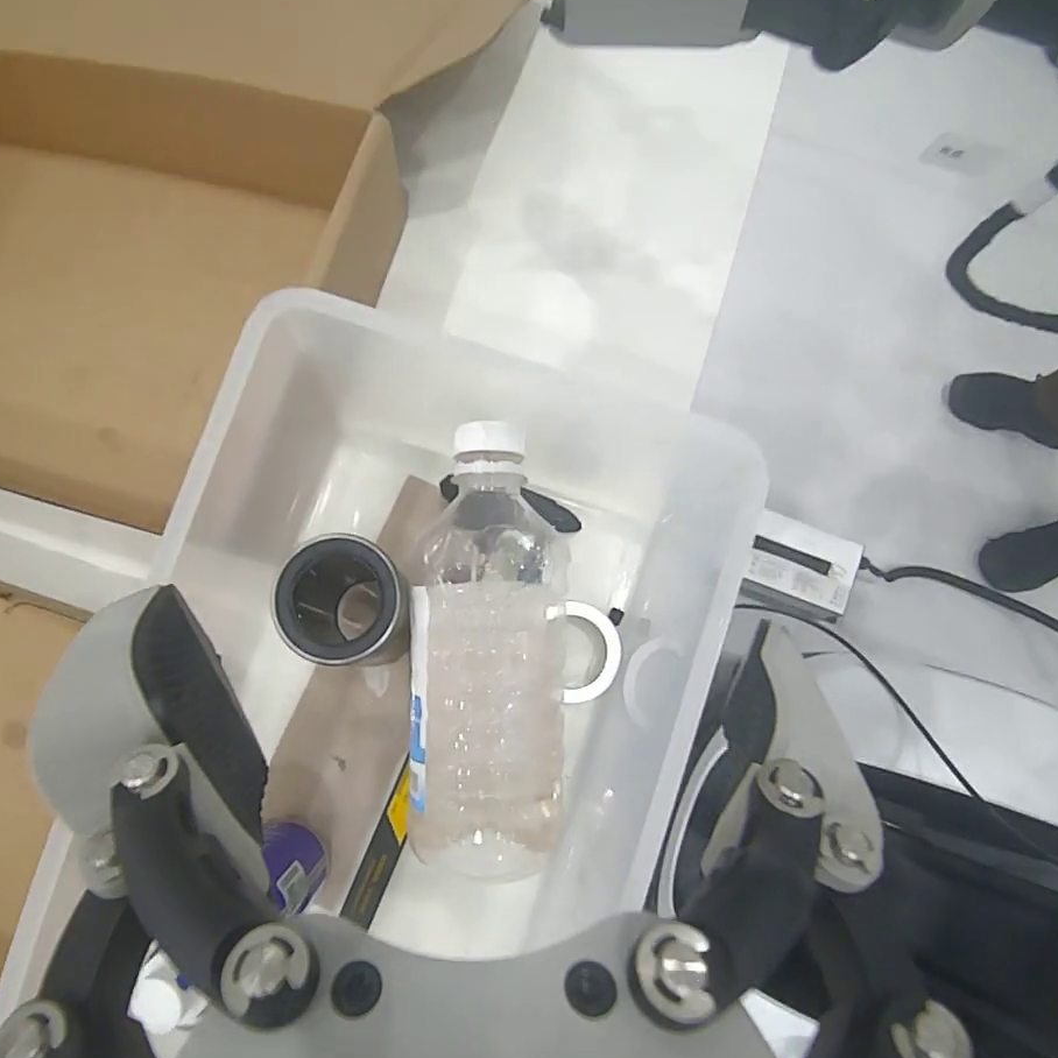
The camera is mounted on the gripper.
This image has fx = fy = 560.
Prompt: Would the dark steel cylindrical bearing go between two walls 0.1 m apart? Yes or no?
Response: yes

Prompt: Please report the distance between the lens and the crushed plastic bottle. Give it in m. Reply in plain English.
Response: The crushed plastic bottle is at a depth of 0.206 m.

